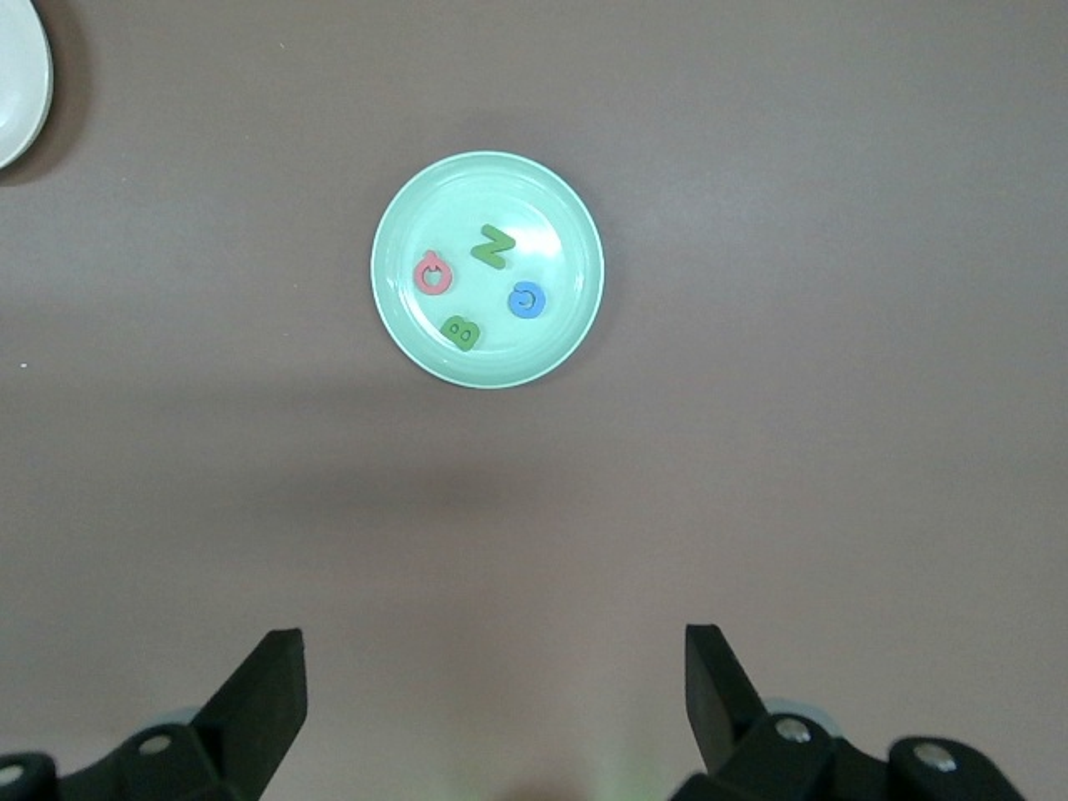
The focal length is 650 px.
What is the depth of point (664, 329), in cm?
57.8
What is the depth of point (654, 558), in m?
0.615
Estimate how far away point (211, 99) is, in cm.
55.3
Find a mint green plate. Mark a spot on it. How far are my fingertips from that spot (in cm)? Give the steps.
Where the fingertips would meet: pixel (495, 638), depth ≈ 16.4 cm
Mint green plate: pixel (488, 259), depth ≈ 56.7 cm
Ahead = object depth − fingertip depth = 56.7 − 16.4 = 40.3 cm
Right of the fingertips ≈ -3.3 cm
Down from the fingertips ≈ -18.6 cm
Straight-line distance = √(ahead² + right² + down²) = √(40.3² + (-3.3)² + (-18.6)²) = 44.5 cm
